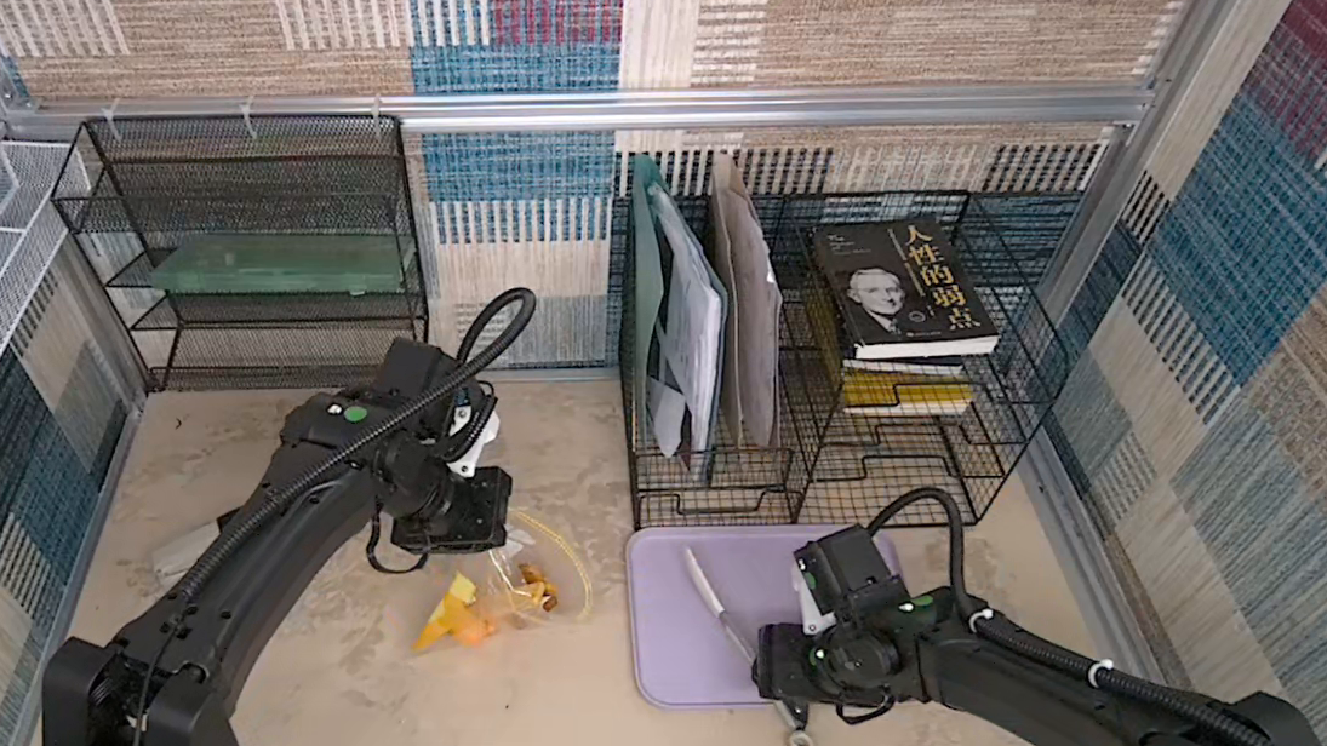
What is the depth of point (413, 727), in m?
0.928
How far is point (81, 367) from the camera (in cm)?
113.9
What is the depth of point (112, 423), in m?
1.218
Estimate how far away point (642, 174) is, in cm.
102.5
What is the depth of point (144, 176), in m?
1.042
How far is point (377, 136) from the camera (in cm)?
95.5
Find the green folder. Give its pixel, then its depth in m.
(646, 201), 1.007 m
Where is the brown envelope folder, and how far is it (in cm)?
(748, 225), 94.2 cm
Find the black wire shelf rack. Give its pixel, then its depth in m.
(229, 242), 1.084 m
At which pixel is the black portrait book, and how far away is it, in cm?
(896, 291), 99.6 cm
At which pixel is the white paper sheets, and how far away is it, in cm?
(699, 322), 90.3 cm
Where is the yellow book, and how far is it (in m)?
(892, 386), 0.922 m
